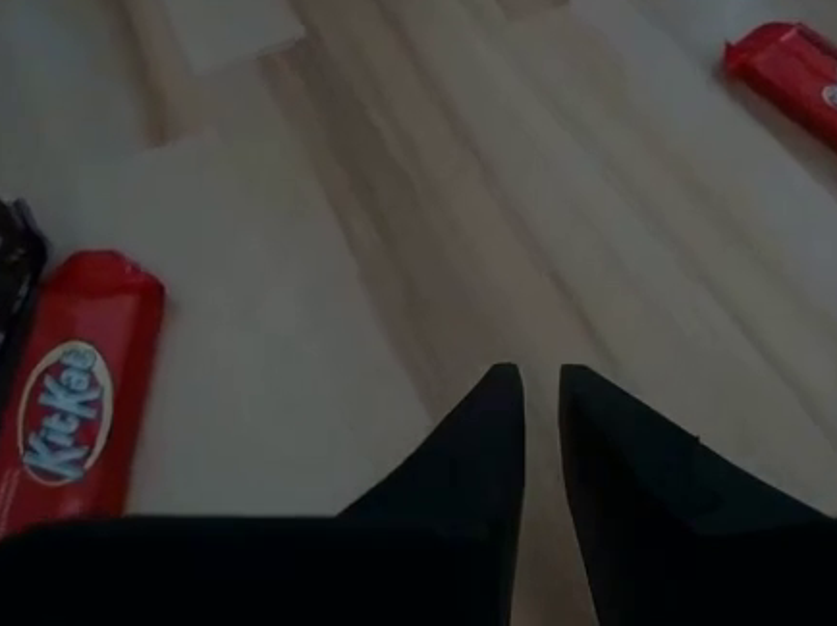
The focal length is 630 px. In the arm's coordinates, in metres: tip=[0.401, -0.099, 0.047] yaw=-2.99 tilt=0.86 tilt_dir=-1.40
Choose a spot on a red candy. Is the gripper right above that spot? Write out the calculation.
Red candy: at (66, 405)
Going straight down, the gripper lands at: (533, 465)
Offset right in the image ≈ -0.117 m
Offset up in the image ≈ 0.012 m
Image right, in the arm's axes = (cos(yaw), sin(yaw)) = (cos(-2.99), sin(-2.99)) = (-0.989, -0.151)
Image up, in the arm's axes = (-sin(yaw), cos(yaw)) = (0.151, -0.989)
Move = offset right * image right + offset up * image up = -0.117 * (-0.989, -0.151) + 0.012 * (0.151, -0.989) = (0.118, 0.006) m
New position = tip + move = (0.401, -0.099) + (0.118, 0.006) = (0.519, -0.093) m
Distance to move = sqrt(0.118^2 + 0.006^2) = 0.118 m
Lined up (within 0.02 m)? 0.118 >= 0.02, so no
